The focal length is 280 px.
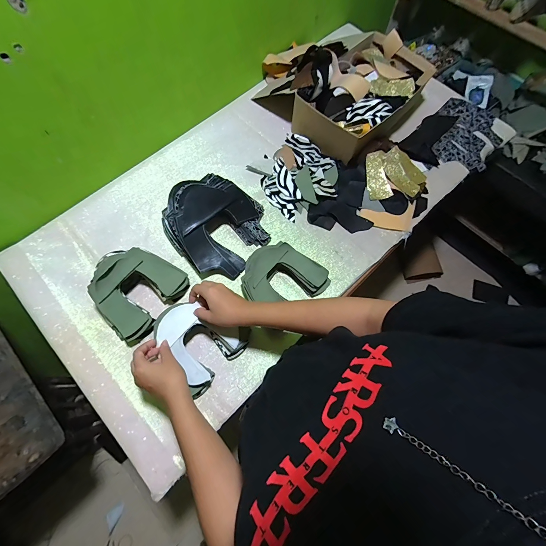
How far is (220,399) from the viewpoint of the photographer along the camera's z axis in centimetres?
53.4

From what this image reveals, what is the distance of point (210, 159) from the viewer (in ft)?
2.363

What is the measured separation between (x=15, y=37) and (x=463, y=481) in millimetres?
707

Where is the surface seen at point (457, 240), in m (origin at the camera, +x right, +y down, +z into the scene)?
(0.909, -0.159, 1.363)

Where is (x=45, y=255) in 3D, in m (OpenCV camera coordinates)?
(-0.503, -0.038, 0.611)

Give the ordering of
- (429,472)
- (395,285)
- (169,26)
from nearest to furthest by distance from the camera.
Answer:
(429,472) < (169,26) < (395,285)

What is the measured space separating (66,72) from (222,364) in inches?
23.55

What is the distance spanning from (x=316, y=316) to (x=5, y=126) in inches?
24.05

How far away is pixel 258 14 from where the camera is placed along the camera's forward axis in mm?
648

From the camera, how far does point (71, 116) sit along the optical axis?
0.535 m

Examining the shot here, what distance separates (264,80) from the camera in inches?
30.74

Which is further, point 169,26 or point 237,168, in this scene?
point 237,168

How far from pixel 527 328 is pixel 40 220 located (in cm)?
85.5

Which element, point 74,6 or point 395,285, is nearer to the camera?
point 74,6

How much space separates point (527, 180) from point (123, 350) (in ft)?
3.816

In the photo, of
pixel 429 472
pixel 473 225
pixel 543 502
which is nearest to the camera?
pixel 543 502

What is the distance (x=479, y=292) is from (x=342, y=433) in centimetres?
153.3

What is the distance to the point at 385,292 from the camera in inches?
57.57

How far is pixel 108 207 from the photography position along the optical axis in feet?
2.177

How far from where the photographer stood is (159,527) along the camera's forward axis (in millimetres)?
1061

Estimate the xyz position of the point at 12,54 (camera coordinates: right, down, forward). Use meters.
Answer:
(-0.393, -0.329, 0.416)

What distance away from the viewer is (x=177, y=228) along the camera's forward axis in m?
0.567

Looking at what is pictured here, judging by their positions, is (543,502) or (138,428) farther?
(138,428)
